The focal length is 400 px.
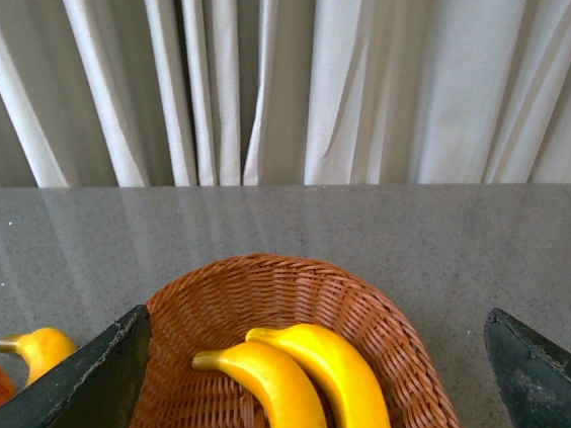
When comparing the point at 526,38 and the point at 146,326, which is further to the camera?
the point at 526,38

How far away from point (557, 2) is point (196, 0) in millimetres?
442

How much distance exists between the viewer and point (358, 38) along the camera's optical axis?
0.514 meters

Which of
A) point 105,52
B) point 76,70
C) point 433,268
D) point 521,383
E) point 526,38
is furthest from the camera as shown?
point 76,70

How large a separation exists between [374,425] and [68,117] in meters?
0.632

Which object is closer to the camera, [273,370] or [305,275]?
[273,370]

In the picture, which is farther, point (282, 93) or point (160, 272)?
point (282, 93)

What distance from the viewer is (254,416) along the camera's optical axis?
0.309 meters

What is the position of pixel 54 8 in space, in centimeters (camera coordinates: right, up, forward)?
(-32.0, 28.5, 56.3)

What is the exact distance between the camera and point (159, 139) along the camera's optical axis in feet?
2.157

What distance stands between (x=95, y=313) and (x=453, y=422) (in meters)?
0.356

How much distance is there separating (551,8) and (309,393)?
53.5 cm

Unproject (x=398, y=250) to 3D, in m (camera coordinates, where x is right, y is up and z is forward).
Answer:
(0.144, -0.047, 0.512)

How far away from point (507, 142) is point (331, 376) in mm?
486

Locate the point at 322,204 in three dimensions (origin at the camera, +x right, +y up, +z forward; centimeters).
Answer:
(5.6, 1.3, 61.3)

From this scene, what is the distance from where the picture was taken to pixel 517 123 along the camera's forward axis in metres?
0.586

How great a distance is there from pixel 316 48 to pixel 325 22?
0.115 ft

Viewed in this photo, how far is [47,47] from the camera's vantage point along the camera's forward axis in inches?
23.12

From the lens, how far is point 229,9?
52.1 cm

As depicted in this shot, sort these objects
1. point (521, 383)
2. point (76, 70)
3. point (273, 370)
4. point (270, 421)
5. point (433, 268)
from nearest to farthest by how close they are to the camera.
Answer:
point (521, 383), point (270, 421), point (273, 370), point (433, 268), point (76, 70)

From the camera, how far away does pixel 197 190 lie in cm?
65.9

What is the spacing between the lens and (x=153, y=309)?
1.107 ft

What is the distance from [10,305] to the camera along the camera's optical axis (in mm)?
435
